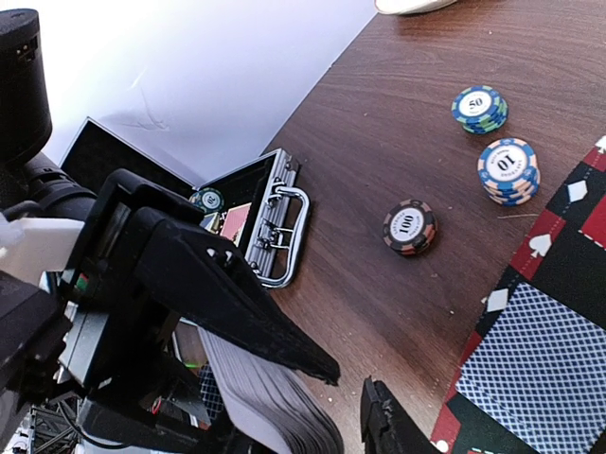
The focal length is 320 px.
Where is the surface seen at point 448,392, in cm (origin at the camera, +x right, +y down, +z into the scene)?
(8.1, 9.7, 15.5)

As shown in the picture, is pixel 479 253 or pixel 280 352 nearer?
pixel 280 352

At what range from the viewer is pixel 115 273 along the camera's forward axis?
8.8cm

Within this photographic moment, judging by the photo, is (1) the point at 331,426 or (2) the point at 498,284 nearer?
(1) the point at 331,426

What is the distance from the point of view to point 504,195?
0.570ft

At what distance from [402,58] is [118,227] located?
0.346 meters

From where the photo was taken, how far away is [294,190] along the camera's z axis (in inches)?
12.69

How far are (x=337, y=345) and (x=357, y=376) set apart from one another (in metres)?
0.030

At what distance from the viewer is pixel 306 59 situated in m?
0.467

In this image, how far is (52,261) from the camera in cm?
8.1

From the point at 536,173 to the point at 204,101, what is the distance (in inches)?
17.33

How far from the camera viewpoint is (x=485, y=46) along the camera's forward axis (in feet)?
0.801

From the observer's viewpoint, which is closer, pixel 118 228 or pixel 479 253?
pixel 118 228

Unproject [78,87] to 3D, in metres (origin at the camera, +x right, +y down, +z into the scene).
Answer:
(-0.334, -0.199, 0.356)

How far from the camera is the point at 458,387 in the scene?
0.150 m

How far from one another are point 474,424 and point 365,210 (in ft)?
0.605

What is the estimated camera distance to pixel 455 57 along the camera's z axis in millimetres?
267

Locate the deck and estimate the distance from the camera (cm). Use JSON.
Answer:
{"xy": [276, 408], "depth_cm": 7.6}
